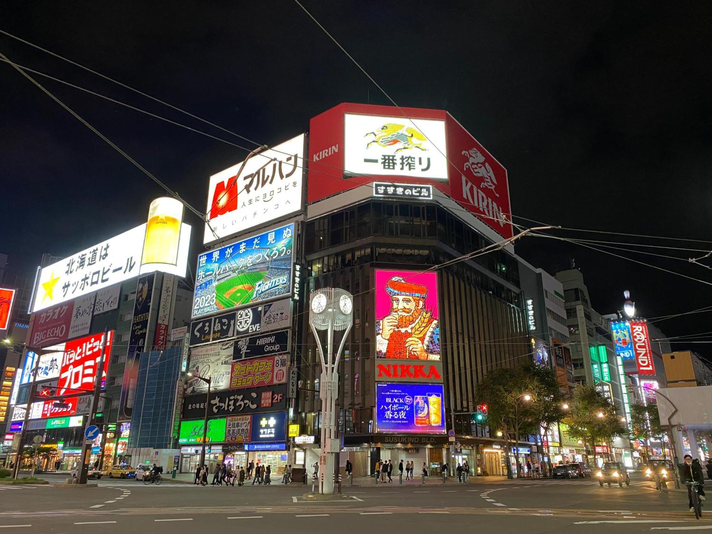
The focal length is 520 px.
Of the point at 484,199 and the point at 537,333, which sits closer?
the point at 484,199

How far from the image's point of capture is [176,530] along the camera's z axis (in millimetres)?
9891

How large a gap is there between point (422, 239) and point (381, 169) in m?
8.52

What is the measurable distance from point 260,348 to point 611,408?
40785mm

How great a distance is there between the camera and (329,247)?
185ft

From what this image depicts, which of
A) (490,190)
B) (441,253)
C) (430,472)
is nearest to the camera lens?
(430,472)

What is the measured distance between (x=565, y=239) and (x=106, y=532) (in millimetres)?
14841

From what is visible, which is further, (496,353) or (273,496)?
(496,353)

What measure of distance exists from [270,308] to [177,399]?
1587 centimetres

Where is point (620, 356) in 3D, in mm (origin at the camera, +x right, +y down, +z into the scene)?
(35267, 11930, 69375)

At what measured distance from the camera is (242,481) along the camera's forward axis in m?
34.0

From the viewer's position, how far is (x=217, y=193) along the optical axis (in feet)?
216

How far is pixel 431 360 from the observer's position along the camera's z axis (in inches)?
1937

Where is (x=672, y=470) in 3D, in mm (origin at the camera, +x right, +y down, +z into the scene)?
(16564, 10642, 27234)

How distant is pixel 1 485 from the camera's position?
27125 mm

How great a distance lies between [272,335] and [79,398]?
34675mm

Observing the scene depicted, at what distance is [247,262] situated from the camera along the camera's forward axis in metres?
59.4

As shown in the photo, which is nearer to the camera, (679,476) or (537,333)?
(679,476)

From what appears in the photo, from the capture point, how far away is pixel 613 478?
3138 centimetres

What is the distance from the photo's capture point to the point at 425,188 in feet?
164

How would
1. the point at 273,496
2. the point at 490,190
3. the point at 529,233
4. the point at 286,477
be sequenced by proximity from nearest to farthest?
the point at 529,233
the point at 273,496
the point at 286,477
the point at 490,190

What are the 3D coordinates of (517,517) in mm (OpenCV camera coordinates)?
(3942, 6138, 12742)

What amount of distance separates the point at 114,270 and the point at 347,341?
1341 inches
